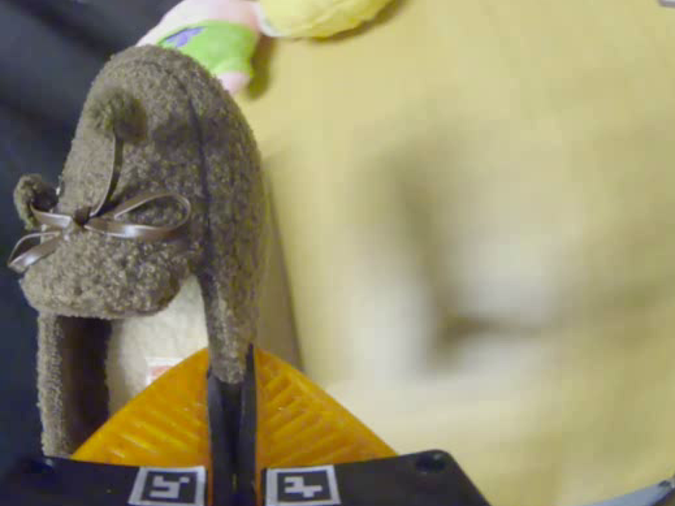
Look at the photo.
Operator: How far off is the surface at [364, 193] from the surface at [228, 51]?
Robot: 24.9 cm.
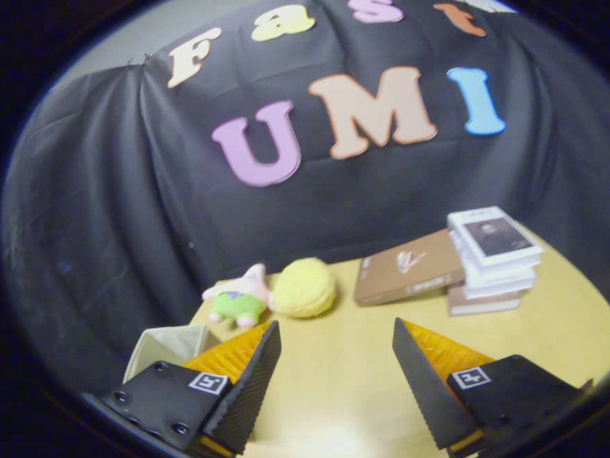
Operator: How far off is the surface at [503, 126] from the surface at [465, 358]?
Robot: 88.3 cm.
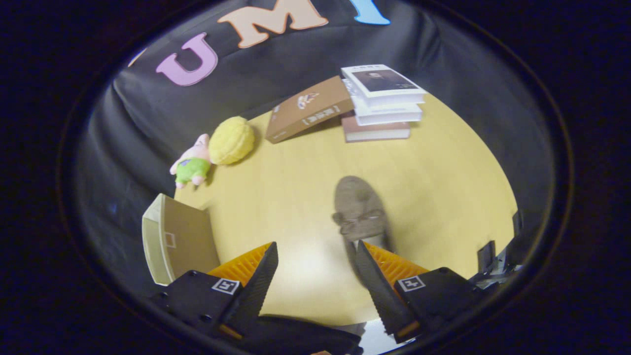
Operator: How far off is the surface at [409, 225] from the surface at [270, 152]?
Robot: 45.1 cm.
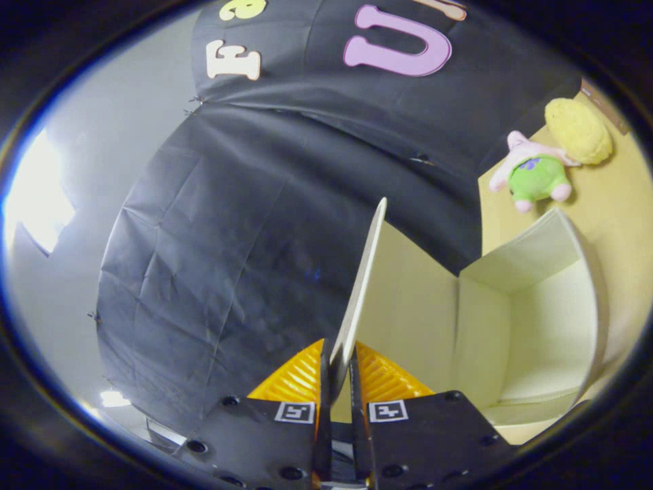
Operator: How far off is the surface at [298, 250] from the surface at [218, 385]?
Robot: 64.0 cm.
